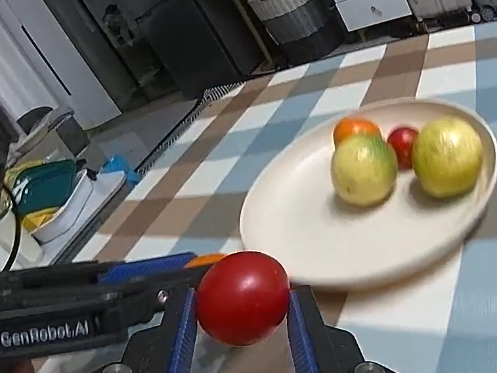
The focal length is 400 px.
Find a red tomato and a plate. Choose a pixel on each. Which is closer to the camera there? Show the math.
Red tomato: pixel (241, 297), depth ~ 11.6 cm
Plate: pixel (328, 243), depth ~ 27.5 cm
Comparison: 11.6 < 27.5
Answer: red tomato
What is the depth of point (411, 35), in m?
1.669
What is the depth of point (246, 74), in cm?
231.9
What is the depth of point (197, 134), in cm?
60.4
